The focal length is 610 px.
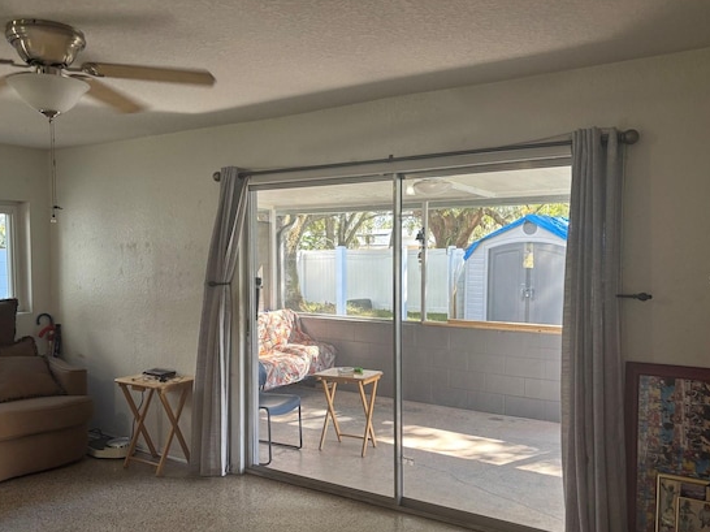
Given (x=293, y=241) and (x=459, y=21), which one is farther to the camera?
(x=293, y=241)

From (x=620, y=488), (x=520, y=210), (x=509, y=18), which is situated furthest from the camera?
(x=520, y=210)

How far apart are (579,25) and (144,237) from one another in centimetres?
335

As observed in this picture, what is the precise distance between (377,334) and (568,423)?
1.29 meters

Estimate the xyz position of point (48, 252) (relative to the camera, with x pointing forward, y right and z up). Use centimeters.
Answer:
(520, -262, 11)

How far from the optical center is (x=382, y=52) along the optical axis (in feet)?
8.68

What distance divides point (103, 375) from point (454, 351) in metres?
2.97

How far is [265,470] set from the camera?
411cm

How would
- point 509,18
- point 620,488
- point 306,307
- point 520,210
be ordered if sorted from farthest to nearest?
1. point 306,307
2. point 520,210
3. point 620,488
4. point 509,18

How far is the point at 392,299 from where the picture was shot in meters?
3.64

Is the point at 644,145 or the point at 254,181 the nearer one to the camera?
the point at 644,145

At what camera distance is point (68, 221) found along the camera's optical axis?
507 cm

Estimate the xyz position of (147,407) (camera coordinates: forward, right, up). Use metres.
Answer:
(4.26, -1.46, -0.99)

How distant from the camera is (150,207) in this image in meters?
4.54

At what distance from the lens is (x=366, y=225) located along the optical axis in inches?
148

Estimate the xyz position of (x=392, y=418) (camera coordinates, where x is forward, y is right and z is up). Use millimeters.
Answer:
(3712, 224, -923)

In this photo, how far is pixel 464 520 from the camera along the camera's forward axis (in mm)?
3337

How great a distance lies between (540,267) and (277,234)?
69.0 inches

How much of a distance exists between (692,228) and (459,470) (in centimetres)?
187

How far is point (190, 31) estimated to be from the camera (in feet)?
7.77

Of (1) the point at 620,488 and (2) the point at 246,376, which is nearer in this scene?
(1) the point at 620,488

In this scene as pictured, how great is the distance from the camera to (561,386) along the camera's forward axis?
9.55 ft

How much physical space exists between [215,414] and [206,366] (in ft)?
1.07
